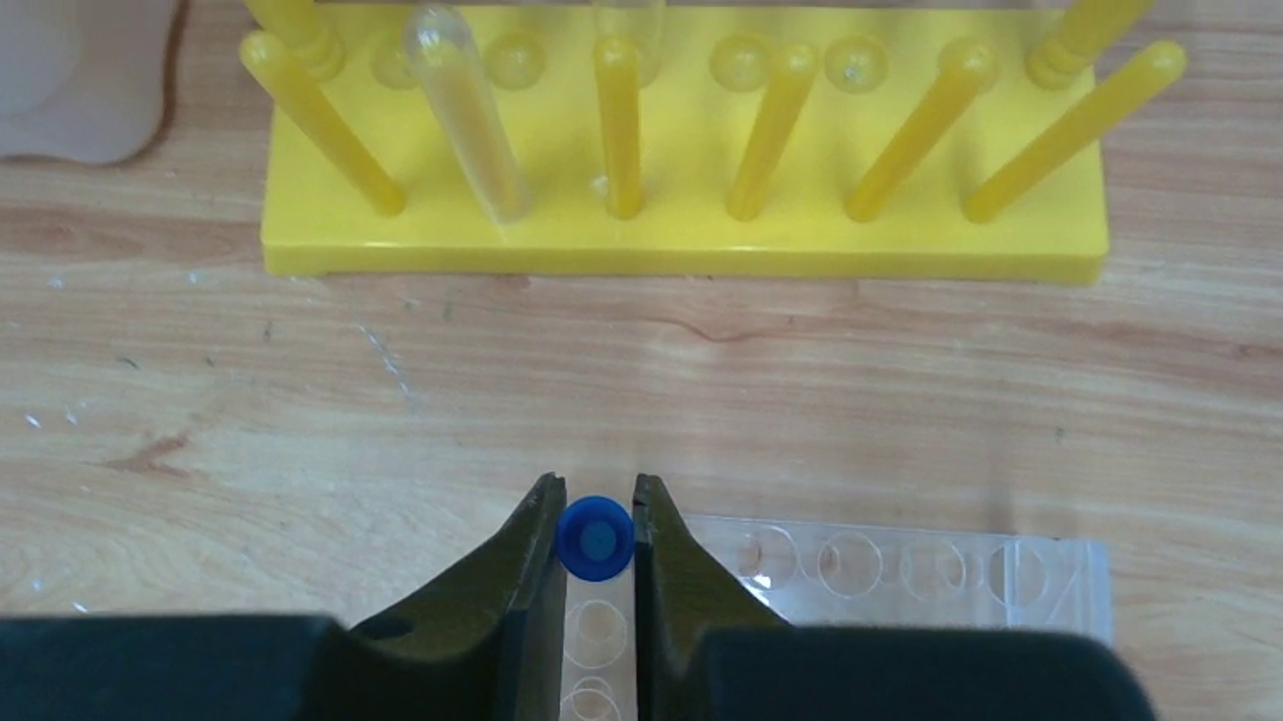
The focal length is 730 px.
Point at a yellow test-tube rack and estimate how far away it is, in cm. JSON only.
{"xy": [773, 143], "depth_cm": 15.6}
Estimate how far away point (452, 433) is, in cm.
20.2
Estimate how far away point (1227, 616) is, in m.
0.194
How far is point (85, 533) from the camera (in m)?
0.199
